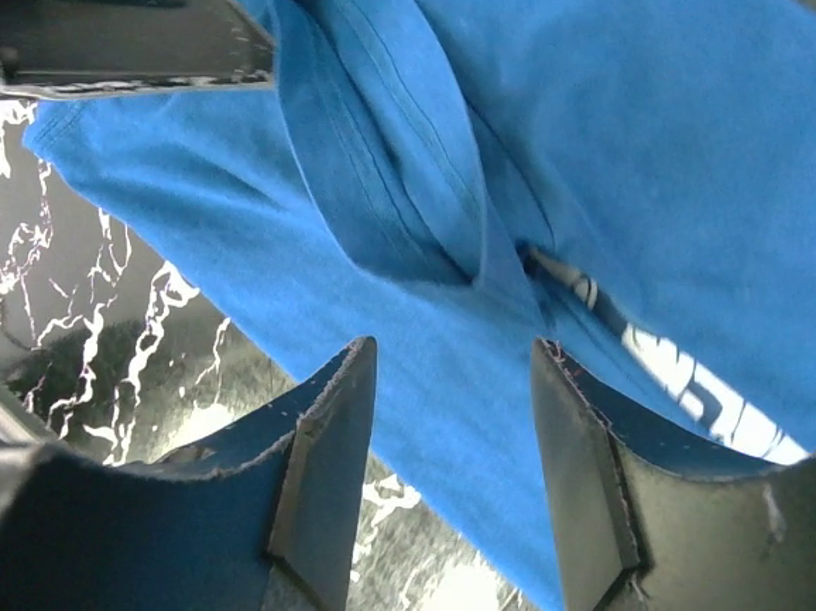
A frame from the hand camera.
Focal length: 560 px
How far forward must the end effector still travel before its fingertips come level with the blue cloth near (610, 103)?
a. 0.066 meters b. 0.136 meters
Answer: a.
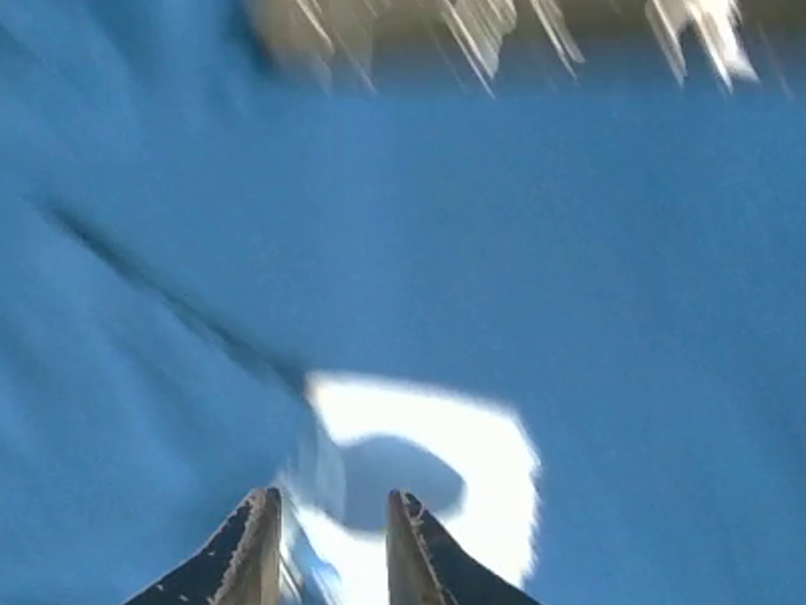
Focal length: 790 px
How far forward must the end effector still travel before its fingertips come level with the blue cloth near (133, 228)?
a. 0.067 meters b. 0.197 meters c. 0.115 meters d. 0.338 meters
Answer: b.
